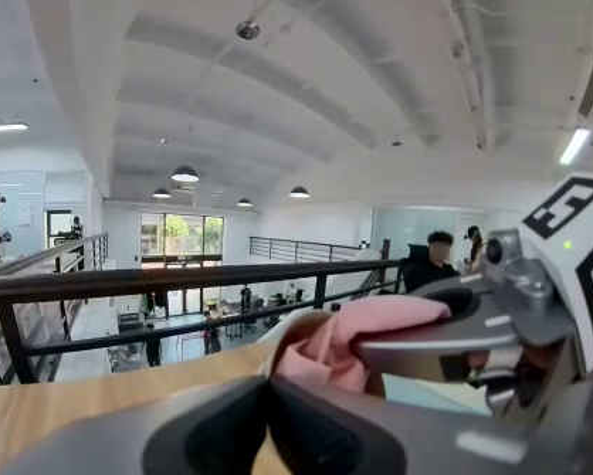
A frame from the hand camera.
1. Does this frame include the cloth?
yes
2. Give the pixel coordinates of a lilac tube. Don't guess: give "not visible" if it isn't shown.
not visible
